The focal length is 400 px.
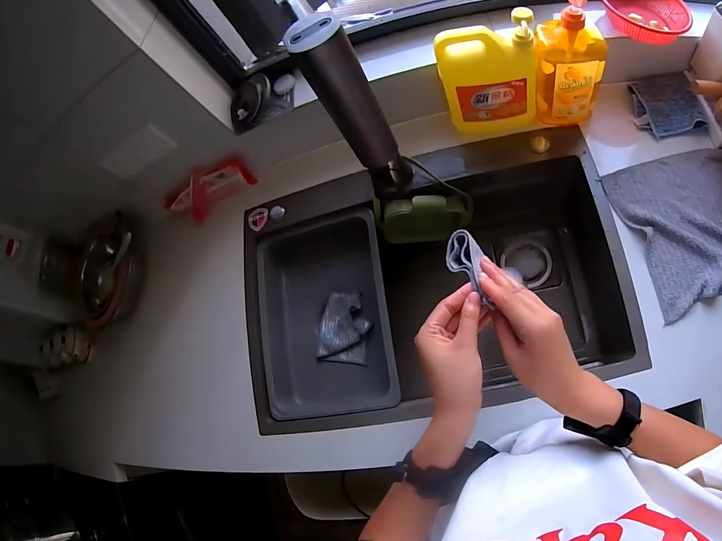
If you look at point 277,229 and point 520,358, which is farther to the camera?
point 277,229

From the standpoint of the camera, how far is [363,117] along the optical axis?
25.4 cm

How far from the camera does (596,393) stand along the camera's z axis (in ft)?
0.99

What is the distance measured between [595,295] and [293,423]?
0.61 metres

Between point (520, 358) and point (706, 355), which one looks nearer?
point (520, 358)

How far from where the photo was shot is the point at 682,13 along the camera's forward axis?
40.6 cm

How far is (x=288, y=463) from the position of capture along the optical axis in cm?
94.0

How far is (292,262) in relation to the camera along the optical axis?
35.55 inches

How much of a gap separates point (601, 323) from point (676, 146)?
37.2 centimetres

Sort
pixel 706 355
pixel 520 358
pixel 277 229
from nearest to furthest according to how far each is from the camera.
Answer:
pixel 520 358, pixel 706 355, pixel 277 229

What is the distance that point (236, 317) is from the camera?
89.4cm

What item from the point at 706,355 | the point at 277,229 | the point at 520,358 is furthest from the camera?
the point at 277,229

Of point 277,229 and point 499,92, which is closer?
point 499,92

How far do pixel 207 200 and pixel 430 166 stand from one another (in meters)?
0.48

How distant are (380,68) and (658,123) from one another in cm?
52.1

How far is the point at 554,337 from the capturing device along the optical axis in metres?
0.30

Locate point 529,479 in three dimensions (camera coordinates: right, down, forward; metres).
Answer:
(0.142, 0.187, 0.292)

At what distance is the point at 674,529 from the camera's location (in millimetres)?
146

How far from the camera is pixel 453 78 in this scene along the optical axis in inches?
20.72

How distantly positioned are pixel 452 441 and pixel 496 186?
509 millimetres

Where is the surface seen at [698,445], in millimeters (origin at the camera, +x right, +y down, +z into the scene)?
(310, 168, 243)

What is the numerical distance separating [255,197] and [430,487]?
2.233ft

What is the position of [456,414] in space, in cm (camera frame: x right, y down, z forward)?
(7.9, 12.3, 31.6)
